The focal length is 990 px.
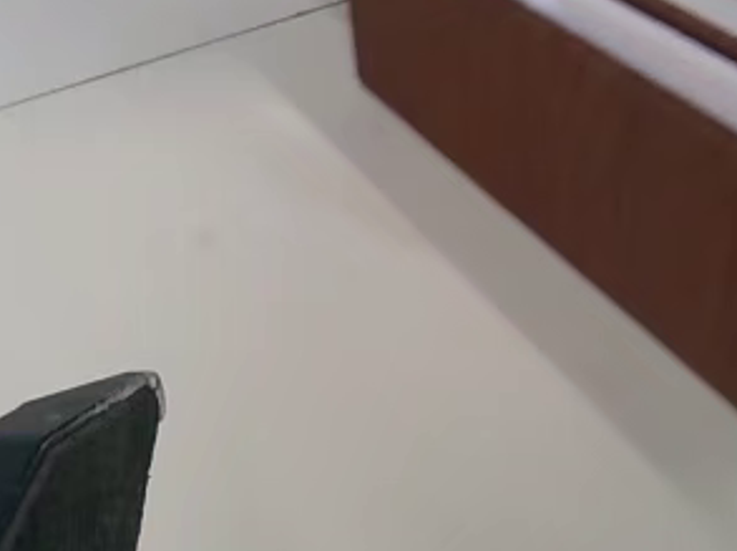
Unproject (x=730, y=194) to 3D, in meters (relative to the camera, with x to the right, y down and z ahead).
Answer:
(0.059, -0.013, 0.157)

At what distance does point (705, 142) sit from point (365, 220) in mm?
94

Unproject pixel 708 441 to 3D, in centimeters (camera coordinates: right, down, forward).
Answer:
(6.0, 2.9, 17.0)

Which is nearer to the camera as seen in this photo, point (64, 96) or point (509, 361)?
point (509, 361)

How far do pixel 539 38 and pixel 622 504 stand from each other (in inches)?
3.56

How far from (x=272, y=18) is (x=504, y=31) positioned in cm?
13.4

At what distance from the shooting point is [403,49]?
0.825 ft

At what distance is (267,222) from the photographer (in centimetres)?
23.7

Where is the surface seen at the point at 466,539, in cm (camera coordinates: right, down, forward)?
(1.6, 4.3, 15.9)

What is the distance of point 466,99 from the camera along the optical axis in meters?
0.23

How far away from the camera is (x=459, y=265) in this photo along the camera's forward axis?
0.711ft

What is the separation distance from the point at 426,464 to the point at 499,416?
0.056 feet

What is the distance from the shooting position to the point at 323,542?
0.16 m

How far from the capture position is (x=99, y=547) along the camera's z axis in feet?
0.28

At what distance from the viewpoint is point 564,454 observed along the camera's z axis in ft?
0.56

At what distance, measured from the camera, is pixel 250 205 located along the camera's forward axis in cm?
24.3

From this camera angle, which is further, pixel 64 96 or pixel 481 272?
pixel 64 96

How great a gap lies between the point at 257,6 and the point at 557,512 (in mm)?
221

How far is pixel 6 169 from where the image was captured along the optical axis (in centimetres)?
26.6

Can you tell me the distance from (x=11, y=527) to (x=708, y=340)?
5.42 inches
